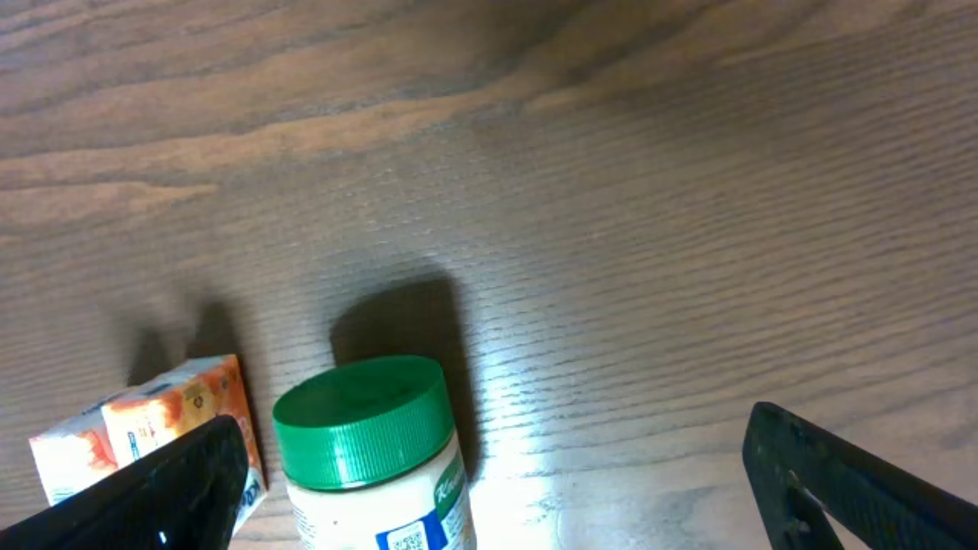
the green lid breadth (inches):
2.3
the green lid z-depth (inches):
6.4
